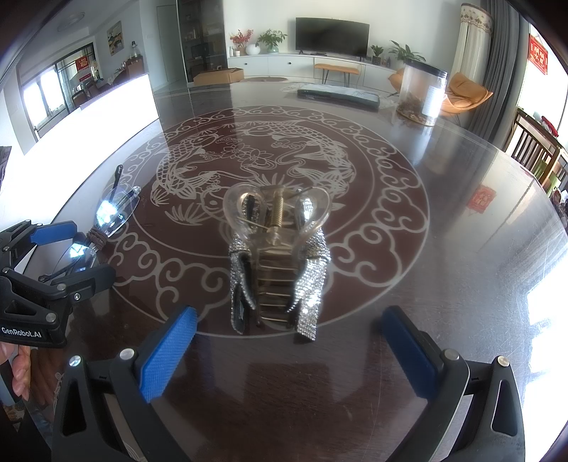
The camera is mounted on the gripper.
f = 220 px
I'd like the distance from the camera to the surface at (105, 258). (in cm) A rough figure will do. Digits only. 14
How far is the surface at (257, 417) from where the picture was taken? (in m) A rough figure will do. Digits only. 0.08
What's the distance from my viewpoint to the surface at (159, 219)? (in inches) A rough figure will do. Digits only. 6
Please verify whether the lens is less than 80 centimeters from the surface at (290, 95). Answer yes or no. yes
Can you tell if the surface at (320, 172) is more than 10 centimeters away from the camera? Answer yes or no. yes
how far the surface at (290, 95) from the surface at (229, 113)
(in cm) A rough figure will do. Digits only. 14
